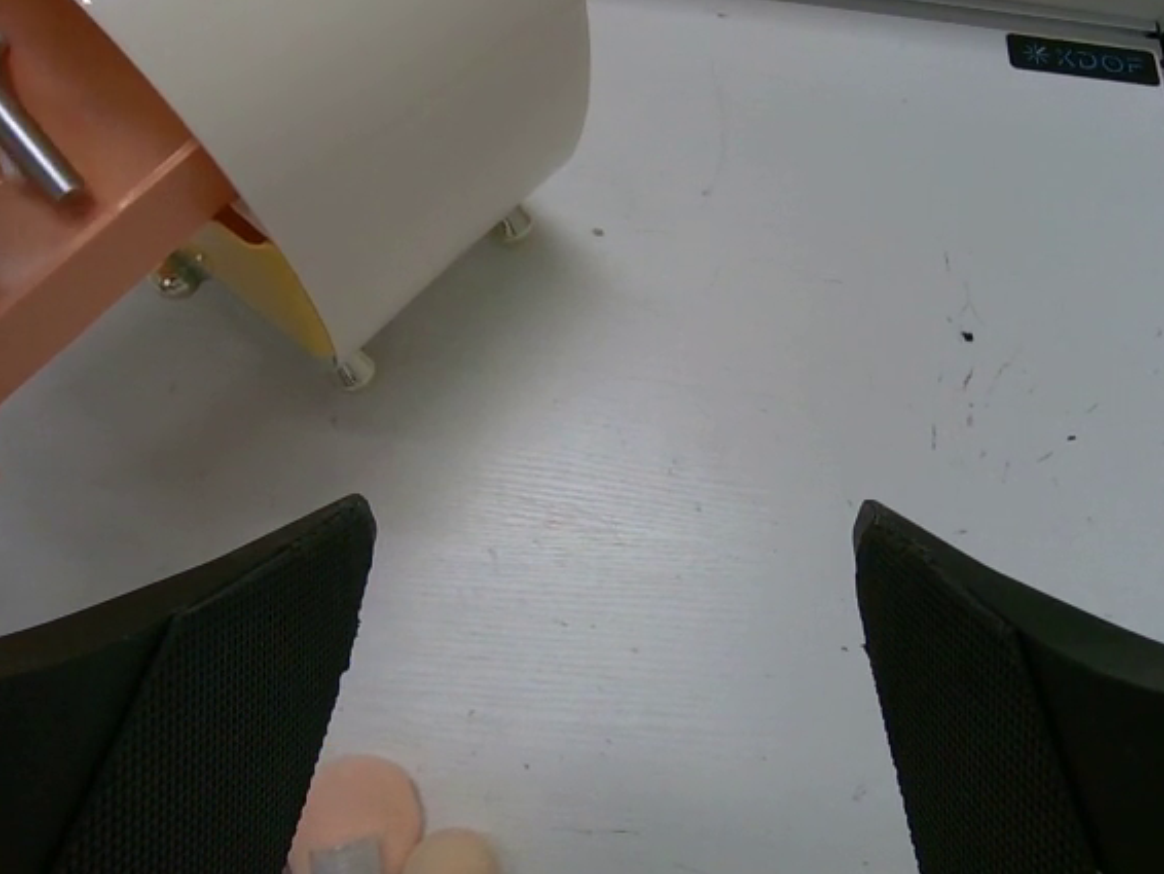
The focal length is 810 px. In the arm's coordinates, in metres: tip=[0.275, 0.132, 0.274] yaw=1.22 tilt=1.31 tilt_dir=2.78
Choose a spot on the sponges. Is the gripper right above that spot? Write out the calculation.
Sponges: at (367, 823)
Where the gripper would land: (605, 683)
Error right in the image ~ -0.102 m
Error up in the image ~ -0.063 m
Image right, in the arm's axes = (cos(yaw), sin(yaw)) = (cos(1.22), sin(1.22)) = (0.344, 0.939)
Image up, in the arm's axes = (-sin(yaw), cos(yaw)) = (-0.939, 0.344)
Move = error right * image right + error up * image up = -0.102 * (0.344, 0.939) + (-0.063) * (-0.939, 0.344) = (0.024, -0.117) m
Goal = tip + move = (0.275, 0.132) + (0.024, -0.117) = (0.299, 0.015) m
Length of the move = sqrt(0.024**2 + (-0.117)**2) = 0.119 m
Lined up (within 0.02 m)? 0.119 >= 0.02, so no
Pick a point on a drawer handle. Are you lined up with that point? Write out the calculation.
Drawer handle: at (31, 144)
Where the gripper would land: (605, 683)
Error right in the image ~ -0.199 m
Error up in the image ~ 0.149 m
Image right, in the arm's axes = (cos(yaw), sin(yaw)) = (cos(1.22), sin(1.22)) = (0.344, 0.939)
Image up, in the arm's axes = (-sin(yaw), cos(yaw)) = (-0.939, 0.344)
Move = error right * image right + error up * image up = -0.199 * (0.344, 0.939) + 0.149 * (-0.939, 0.344) = (-0.208, -0.136) m
Goal = tip + move = (0.275, 0.132) + (-0.208, -0.136) = (0.067, -0.004) m
Length of the move = sqrt((-0.208)**2 + (-0.136)**2) = 0.249 m
Lined up (within 0.02 m)? 0.249 >= 0.02, so no
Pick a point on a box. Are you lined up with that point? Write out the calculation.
Box: at (356, 89)
Where the gripper would land: (605, 683)
Error right in the image ~ -0.090 m
Error up in the image ~ 0.167 m
Image right, in the arm's axes = (cos(yaw), sin(yaw)) = (cos(1.22), sin(1.22)) = (0.344, 0.939)
Image up, in the arm's axes = (-sin(yaw), cos(yaw)) = (-0.939, 0.344)
Move = error right * image right + error up * image up = -0.090 * (0.344, 0.939) + 0.167 * (-0.939, 0.344) = (-0.188, -0.027) m
Goal = tip + move = (0.275, 0.132) + (-0.188, -0.027) = (0.087, 0.105) m
Length of the move = sqrt((-0.188)**2 + (-0.027)**2) = 0.190 m
Lined up (within 0.02 m)? 0.190 >= 0.02, so no
